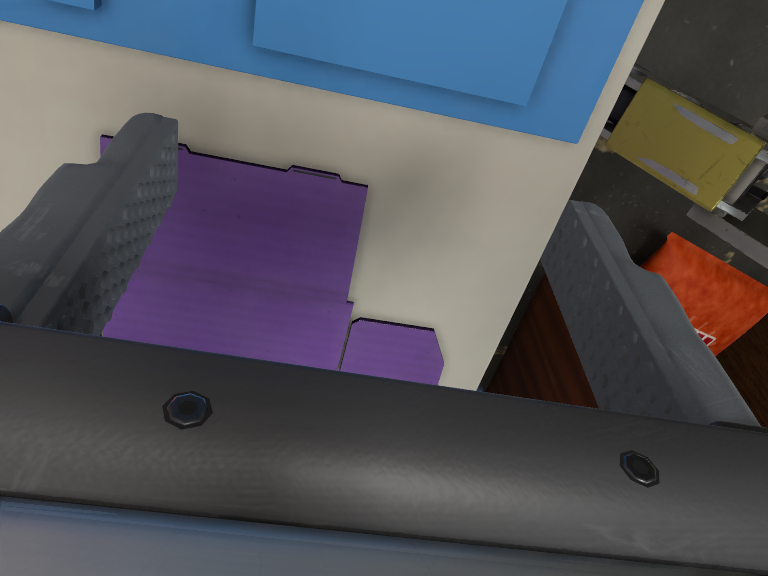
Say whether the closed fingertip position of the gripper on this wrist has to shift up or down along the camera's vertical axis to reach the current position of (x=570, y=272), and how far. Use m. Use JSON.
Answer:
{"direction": "down", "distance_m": 0.020}

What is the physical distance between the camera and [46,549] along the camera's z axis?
0.148 feet

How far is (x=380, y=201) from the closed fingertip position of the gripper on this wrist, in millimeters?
136

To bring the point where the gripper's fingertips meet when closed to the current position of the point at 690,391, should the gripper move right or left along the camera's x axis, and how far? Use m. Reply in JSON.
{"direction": "right", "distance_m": 0.055}

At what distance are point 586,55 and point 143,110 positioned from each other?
190 millimetres

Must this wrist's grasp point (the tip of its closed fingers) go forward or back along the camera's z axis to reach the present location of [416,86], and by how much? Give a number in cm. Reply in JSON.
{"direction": "forward", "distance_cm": 9.6}

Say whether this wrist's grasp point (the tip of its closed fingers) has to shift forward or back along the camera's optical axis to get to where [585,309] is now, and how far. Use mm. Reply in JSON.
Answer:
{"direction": "back", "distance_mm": 18}

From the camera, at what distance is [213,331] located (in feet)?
1.091

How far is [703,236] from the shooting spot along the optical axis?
1273 mm

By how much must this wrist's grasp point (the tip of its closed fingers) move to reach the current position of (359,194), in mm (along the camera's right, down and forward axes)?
(-10, -21, 128)

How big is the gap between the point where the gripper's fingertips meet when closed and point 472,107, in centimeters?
12.3

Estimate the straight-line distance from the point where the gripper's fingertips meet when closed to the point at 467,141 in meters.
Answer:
0.130

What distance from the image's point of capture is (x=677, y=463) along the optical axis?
6.9 cm

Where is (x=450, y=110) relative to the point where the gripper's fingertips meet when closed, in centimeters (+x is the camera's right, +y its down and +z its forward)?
(3.1, -5.3, 10.3)

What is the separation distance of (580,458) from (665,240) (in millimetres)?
1357

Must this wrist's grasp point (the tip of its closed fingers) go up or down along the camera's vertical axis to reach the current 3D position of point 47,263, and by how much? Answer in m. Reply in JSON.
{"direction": "down", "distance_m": 0.021}

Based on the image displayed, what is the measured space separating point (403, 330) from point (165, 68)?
181 mm

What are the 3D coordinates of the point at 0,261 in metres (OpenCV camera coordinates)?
(-0.057, -0.004, 0.086)

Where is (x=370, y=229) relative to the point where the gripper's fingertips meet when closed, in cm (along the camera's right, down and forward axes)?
(-0.5, -0.5, 14.4)

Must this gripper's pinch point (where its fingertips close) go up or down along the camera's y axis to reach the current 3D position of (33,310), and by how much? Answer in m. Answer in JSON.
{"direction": "down", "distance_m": 0.027}
